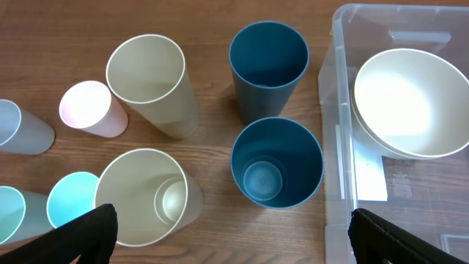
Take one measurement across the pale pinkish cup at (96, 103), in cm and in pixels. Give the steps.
Actual span ≈ 7.6 cm
Edges: (88, 132), (102, 83)
Span in pixels = √((102 − 88)² + (132 − 83)²) = 51 px
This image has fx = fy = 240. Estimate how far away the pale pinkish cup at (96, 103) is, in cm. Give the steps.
Distance from the camera = focal length × actual span / span in pixels = 240 × 7.6 / 51 = 35.8 cm
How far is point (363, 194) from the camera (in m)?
0.375
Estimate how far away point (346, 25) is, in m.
0.344
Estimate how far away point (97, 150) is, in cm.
41.2
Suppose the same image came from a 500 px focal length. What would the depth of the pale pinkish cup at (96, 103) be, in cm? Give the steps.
Distance from the camera = focal length × actual span / span in pixels = 500 × 7.6 / 51 = 74.5 cm
